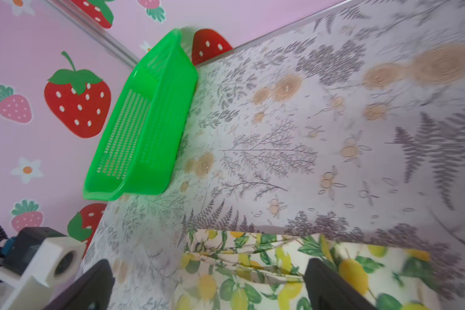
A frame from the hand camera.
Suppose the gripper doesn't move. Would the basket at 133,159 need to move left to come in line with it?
no
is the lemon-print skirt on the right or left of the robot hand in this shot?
right
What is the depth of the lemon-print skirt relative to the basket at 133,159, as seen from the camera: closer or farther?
closer
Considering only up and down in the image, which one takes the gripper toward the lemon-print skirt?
down
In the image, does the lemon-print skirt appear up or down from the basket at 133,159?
down
